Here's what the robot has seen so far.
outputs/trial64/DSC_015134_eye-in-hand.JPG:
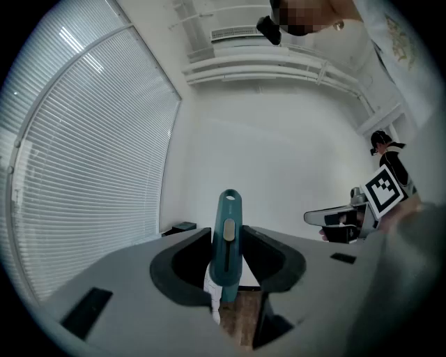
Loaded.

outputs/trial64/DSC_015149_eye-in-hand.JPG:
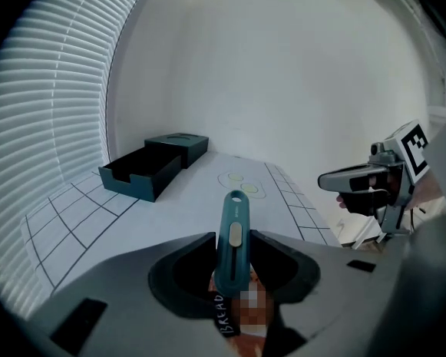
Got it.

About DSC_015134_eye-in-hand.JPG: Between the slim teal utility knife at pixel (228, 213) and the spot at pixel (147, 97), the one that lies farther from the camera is the spot at pixel (147, 97).
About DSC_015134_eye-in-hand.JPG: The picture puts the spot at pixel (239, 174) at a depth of 109.8 centimetres.
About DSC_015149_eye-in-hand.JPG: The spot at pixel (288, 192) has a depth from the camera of 30.0 centimetres.
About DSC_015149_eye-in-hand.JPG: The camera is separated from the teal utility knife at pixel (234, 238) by 9.7 centimetres.
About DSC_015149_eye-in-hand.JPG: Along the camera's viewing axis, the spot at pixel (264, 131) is 47.0 centimetres out.
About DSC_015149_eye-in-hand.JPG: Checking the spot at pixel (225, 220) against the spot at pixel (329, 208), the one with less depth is the spot at pixel (225, 220).
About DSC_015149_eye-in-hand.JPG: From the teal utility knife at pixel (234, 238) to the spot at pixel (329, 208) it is 86.1 centimetres.
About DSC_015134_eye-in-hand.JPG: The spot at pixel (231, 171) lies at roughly 112.1 centimetres from the camera.
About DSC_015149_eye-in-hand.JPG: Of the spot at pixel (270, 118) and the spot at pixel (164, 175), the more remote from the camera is the spot at pixel (270, 118).
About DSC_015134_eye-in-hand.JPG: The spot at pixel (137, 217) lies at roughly 65.9 centimetres from the camera.
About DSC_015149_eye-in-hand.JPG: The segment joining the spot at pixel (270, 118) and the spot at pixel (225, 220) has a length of 49.4 centimetres.
